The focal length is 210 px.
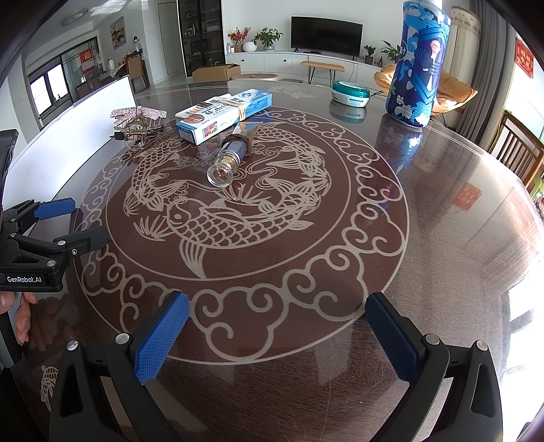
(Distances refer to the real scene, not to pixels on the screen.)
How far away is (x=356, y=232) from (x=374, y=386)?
0.344 feet

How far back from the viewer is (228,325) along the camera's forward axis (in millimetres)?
107

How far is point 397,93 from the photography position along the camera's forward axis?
24.6 cm

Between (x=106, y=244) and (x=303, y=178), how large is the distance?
0.185 metres

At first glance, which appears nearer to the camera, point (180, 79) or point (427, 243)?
point (427, 243)

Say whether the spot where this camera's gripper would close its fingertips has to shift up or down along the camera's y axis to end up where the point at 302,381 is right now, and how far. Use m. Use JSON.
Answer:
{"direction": "down", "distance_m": 0.041}

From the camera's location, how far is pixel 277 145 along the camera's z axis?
21.3 centimetres

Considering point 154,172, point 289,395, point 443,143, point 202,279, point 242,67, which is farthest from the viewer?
point 242,67

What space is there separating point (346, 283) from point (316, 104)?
30.6 cm

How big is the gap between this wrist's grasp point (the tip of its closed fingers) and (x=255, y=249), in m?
0.030

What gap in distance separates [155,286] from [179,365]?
5.4 cm

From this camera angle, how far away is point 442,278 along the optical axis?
0.389 feet

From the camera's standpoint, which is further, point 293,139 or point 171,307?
point 293,139

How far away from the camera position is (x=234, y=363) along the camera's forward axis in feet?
0.307

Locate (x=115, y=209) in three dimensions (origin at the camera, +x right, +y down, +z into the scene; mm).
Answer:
(-160, -23, 161)

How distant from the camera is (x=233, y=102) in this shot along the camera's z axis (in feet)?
0.783

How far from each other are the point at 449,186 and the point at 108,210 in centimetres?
38.1

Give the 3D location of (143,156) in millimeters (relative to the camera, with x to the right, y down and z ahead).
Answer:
(-169, -97, 215)

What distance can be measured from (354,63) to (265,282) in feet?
9.185

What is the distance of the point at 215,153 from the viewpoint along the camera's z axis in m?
0.207

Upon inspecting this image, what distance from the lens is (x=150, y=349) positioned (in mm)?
63

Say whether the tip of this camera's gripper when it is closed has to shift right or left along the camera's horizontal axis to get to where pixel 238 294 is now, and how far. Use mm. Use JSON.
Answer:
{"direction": "left", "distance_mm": 23}

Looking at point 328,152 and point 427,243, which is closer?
point 427,243

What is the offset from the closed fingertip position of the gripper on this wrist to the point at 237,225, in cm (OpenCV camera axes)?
(-2.9, -4.1, 1.9)

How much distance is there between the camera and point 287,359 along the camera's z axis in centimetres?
9.5

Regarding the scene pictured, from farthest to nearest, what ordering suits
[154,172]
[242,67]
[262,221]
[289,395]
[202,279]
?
1. [242,67]
2. [154,172]
3. [262,221]
4. [202,279]
5. [289,395]

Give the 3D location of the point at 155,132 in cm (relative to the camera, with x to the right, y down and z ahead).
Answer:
(-18.4, -15.2, 25.3)
